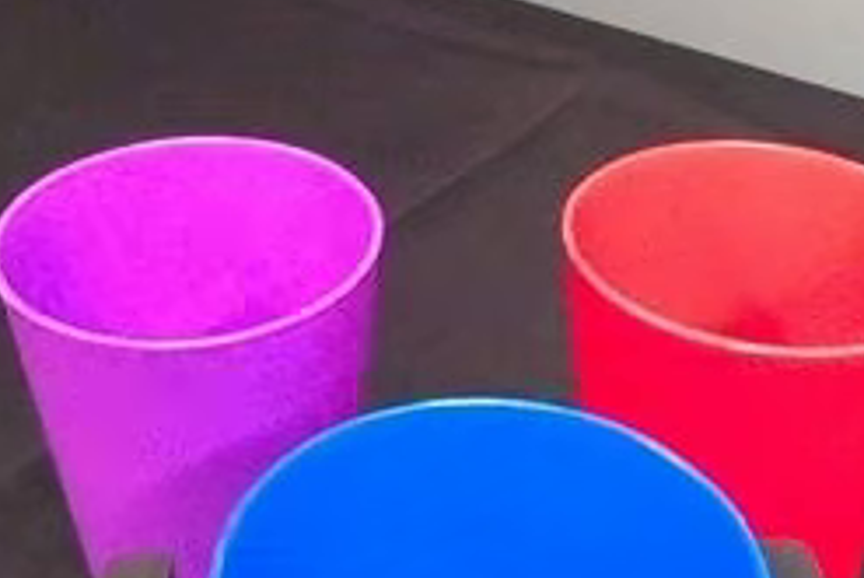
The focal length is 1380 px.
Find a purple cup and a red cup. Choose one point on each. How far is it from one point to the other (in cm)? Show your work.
Purple cup: pixel (183, 278), depth: about 26.1 cm
Red cup: pixel (764, 296), depth: about 25.7 cm
Offset in the image plane: about 10.9 cm
Depth offset = 26.1 - 25.7 = 0.4 cm
Distance = sqrt(offset in the image plane^2 + depth offset^2) = sqrt(10.9^2 + 0.4^2) = 10.9 cm
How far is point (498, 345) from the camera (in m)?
0.333
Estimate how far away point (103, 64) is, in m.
0.474
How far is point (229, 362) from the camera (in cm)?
20.0
